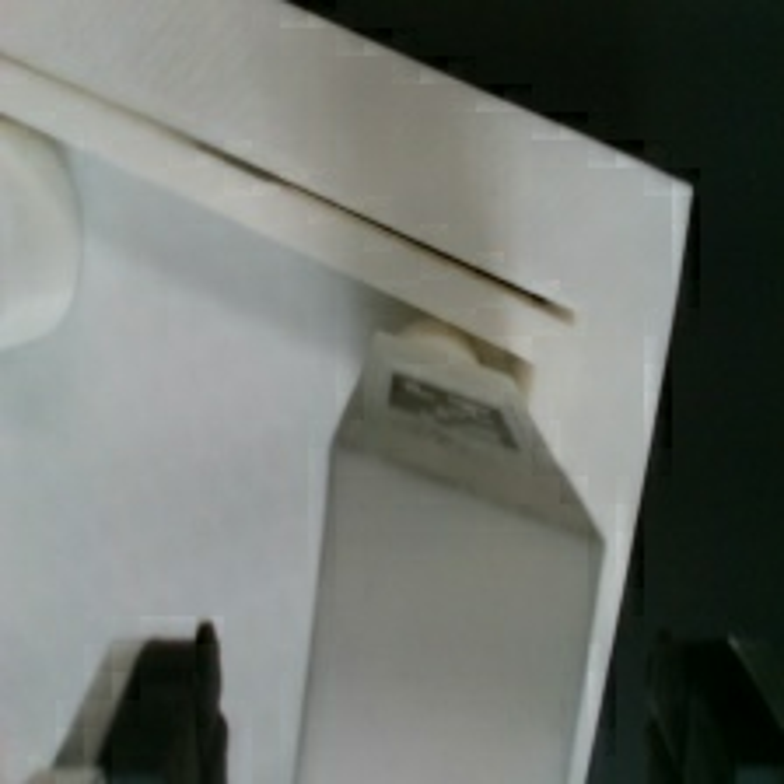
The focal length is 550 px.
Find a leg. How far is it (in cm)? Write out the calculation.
Position in the image: (456, 526)
Endpoints: (326, 550), (597, 580)
Apparent size = sqrt((597 - 326)^2 + (580 - 550)^2) = 273 px
Real size ≈ 3.0 cm
Distance from the camera = focal length * real size / apparent size = 550 * 3.0 / 273 = 6.0 cm
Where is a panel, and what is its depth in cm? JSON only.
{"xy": [211, 421], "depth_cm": 15.4}
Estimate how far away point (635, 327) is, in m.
0.122
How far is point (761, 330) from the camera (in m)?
0.146
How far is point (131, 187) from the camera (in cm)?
14.9
